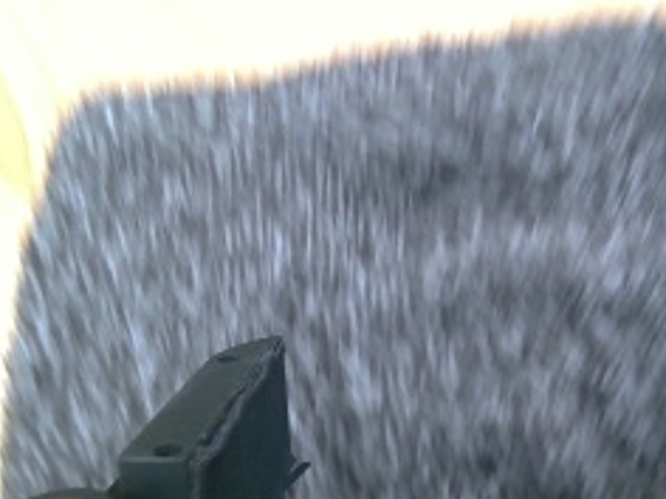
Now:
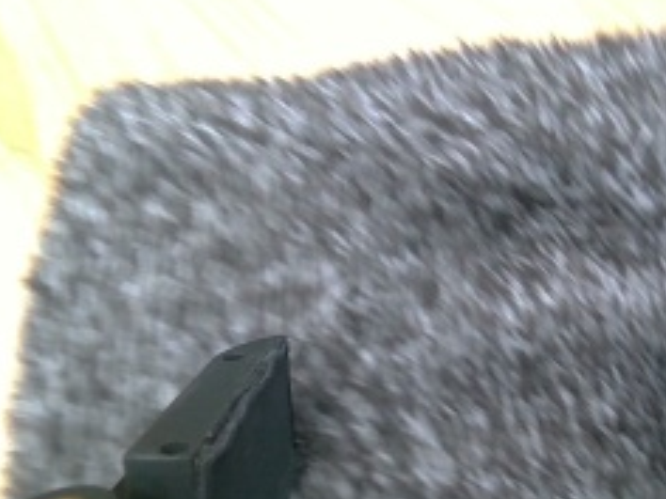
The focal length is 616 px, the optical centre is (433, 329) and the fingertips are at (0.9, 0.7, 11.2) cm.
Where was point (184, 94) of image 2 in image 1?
[155, 92]
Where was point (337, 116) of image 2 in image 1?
[284, 108]
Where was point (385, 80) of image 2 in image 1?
[324, 75]
